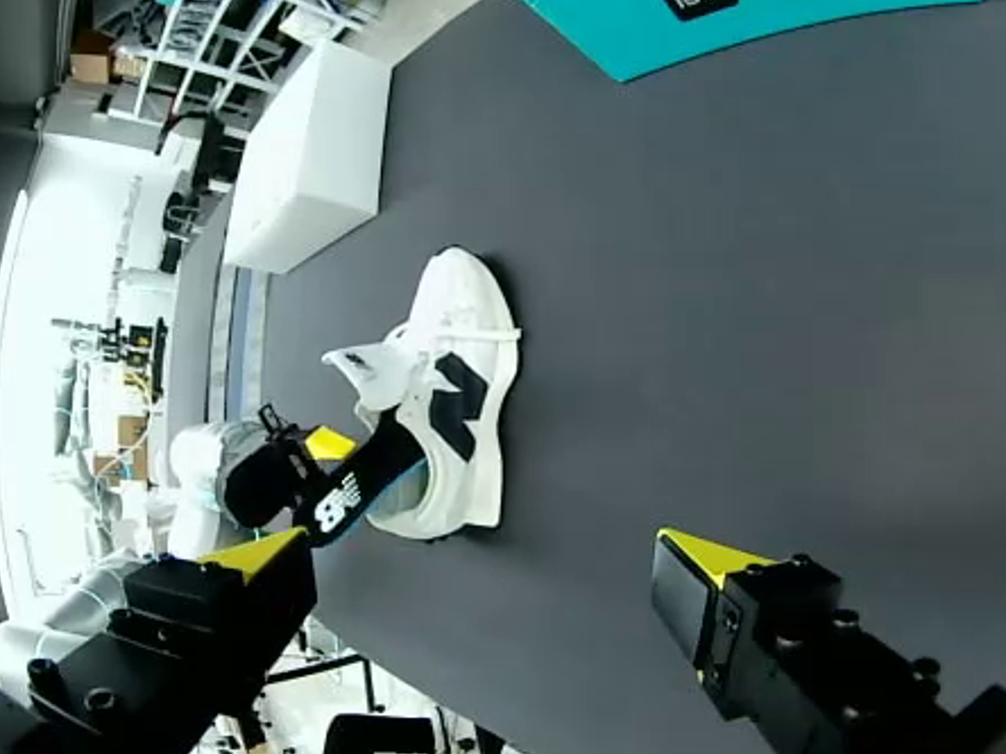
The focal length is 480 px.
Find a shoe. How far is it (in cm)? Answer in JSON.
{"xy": [442, 372], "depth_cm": 43.3}
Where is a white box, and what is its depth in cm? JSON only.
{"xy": [307, 186], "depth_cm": 59.1}
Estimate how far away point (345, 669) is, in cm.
220.3
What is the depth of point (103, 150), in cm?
333.9
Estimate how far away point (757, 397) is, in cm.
29.9
